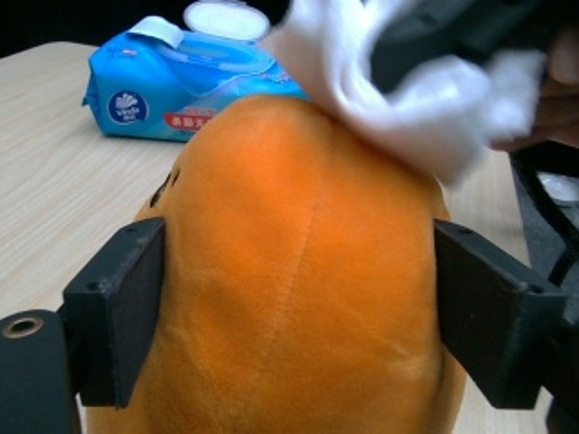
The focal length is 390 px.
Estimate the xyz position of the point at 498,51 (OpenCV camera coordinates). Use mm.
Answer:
(49, -39, 96)

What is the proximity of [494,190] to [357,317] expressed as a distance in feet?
0.95

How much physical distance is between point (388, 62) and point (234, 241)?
0.05m

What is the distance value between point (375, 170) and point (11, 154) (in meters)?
0.34

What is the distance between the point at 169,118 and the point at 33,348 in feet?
0.96

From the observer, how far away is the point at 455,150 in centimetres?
8.7

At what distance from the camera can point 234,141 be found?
0.280 ft

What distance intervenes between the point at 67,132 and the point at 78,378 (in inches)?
13.40

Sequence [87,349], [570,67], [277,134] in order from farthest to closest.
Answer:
[570,67], [277,134], [87,349]

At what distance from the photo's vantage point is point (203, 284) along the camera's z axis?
78 mm

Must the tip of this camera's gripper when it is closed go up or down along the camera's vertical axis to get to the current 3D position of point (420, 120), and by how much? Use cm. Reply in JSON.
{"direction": "up", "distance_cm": 2.7}

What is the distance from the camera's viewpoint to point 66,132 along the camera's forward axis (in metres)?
0.34

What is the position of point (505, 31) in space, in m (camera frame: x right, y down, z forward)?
(0.046, -0.040, 0.088)

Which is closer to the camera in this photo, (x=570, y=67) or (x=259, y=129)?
(x=259, y=129)

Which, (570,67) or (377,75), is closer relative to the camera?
(377,75)

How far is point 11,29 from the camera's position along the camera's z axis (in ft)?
3.81

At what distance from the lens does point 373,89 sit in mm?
79

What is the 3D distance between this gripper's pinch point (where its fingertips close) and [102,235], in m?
0.18

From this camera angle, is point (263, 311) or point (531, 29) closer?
point (263, 311)

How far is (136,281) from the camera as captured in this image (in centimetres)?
7.2

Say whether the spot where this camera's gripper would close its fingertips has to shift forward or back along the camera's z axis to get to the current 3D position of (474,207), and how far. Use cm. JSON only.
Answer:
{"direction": "forward", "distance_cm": 19.0}

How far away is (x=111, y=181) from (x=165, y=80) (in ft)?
0.30

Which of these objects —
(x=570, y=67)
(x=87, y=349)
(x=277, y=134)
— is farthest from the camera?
(x=570, y=67)

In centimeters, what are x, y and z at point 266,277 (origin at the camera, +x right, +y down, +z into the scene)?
(-0.5, 1.2, 7.6)

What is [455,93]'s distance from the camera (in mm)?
75

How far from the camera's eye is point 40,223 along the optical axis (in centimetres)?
24.8

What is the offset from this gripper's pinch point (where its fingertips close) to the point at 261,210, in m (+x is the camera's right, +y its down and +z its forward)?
(-0.006, -0.009, -0.035)
